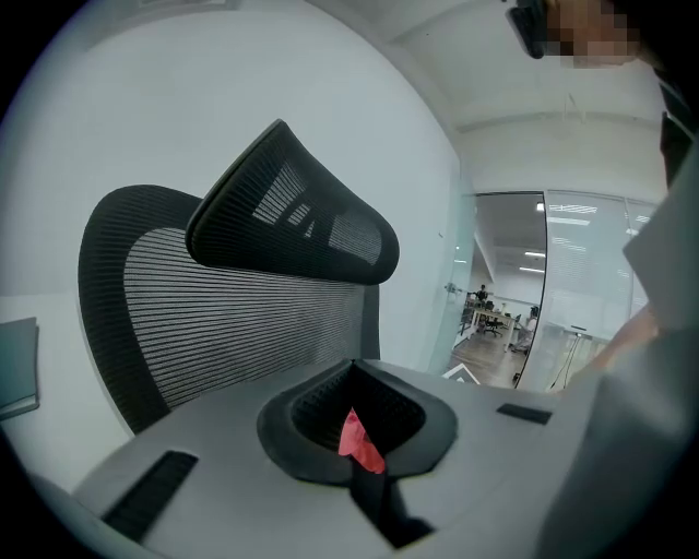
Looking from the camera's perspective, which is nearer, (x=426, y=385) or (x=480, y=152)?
(x=426, y=385)

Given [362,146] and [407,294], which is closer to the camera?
[362,146]

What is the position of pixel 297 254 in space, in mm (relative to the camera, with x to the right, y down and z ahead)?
(-69, -32, 207)

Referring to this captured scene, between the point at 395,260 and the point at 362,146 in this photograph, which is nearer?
the point at 395,260

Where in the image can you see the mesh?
(218, 326)

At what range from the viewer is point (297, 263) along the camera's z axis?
215 millimetres

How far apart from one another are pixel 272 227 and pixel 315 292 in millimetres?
143

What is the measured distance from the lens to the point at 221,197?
8.0 cm

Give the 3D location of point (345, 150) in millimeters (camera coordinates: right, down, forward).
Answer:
(-20, -545, 588)

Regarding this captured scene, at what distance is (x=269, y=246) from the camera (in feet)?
0.519

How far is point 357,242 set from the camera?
297 millimetres

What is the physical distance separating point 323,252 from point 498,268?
19.411 ft

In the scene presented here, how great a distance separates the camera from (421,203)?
990mm

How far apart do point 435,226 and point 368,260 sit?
1.089 m

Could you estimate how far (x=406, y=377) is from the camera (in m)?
0.078

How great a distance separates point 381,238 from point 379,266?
0.060m

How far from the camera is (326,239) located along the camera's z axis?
0.244 m

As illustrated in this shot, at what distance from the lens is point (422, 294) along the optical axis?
43.55 inches
